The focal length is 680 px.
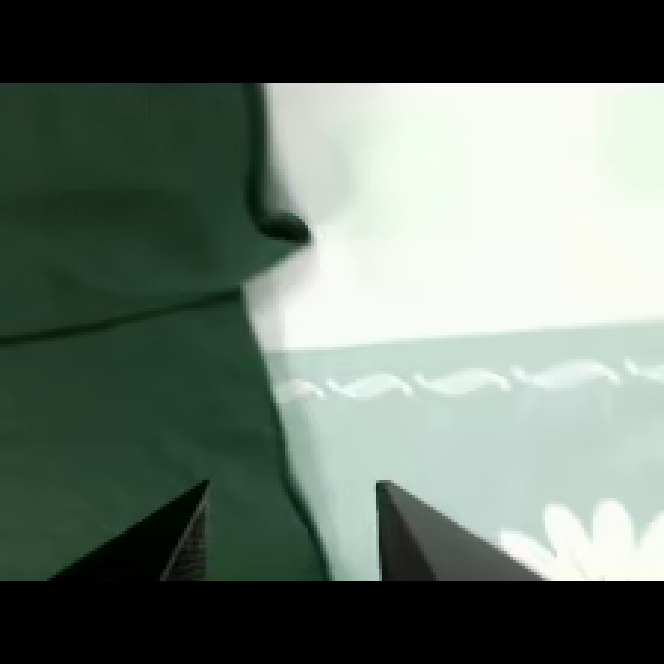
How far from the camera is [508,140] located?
0.213 meters

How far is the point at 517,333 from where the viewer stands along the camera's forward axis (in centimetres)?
24.5

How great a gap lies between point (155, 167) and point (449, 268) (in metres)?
0.115

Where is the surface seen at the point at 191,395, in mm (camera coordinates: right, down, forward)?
(-45, 12, 312)

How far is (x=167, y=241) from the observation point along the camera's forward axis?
0.870ft

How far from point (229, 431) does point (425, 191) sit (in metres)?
0.144

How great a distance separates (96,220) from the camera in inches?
10.67

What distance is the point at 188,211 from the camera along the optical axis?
0.258 m

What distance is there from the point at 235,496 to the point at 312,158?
0.170 metres

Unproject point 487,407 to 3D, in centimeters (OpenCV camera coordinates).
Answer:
(7.7, 1.5, 26.4)

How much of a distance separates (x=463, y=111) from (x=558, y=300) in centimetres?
7.2

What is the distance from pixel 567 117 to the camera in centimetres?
20.3

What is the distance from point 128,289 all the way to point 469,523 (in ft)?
0.576

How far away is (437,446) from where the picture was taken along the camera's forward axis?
0.281 m

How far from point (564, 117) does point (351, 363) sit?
117 mm

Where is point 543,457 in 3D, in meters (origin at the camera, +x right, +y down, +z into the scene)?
(0.099, 0.035, 0.265)

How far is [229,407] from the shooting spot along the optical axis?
0.309 m

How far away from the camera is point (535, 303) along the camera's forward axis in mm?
237
